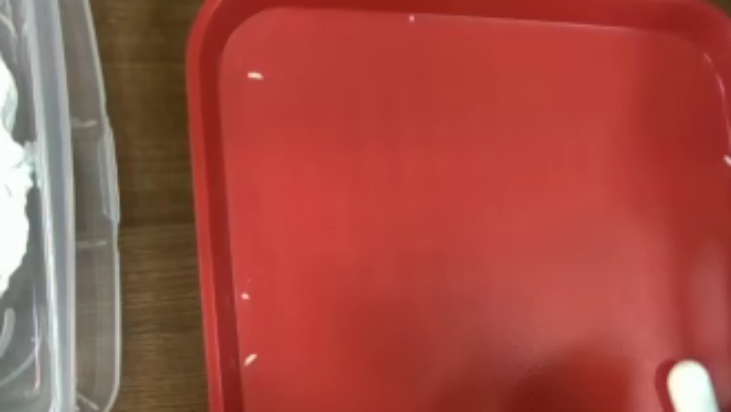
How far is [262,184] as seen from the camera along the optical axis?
293mm

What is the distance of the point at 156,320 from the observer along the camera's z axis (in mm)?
272

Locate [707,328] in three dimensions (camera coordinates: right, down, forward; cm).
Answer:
(17.0, 6.2, 36.0)

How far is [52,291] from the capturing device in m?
0.168

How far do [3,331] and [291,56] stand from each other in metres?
0.157

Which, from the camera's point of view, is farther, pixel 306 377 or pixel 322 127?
pixel 322 127

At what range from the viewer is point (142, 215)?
0.278 m

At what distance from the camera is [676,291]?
0.358 meters

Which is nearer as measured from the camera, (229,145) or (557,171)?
(229,145)

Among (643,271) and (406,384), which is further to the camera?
(643,271)

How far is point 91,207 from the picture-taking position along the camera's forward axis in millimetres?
267

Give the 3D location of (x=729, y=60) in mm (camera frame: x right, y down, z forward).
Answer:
(192, -76, 391)

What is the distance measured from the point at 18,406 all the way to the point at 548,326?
223 millimetres

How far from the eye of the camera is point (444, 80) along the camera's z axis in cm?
33.4

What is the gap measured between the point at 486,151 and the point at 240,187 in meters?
0.116

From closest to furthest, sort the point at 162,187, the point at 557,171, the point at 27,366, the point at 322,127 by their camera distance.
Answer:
the point at 27,366, the point at 162,187, the point at 322,127, the point at 557,171

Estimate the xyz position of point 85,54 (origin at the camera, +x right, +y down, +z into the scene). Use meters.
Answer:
(-0.109, -0.058, 0.278)

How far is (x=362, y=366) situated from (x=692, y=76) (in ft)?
0.780

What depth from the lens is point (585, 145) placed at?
35.5cm

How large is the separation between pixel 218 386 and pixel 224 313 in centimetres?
2.9

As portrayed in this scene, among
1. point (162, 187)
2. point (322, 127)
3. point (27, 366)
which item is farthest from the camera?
point (322, 127)

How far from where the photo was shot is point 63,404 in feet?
0.529
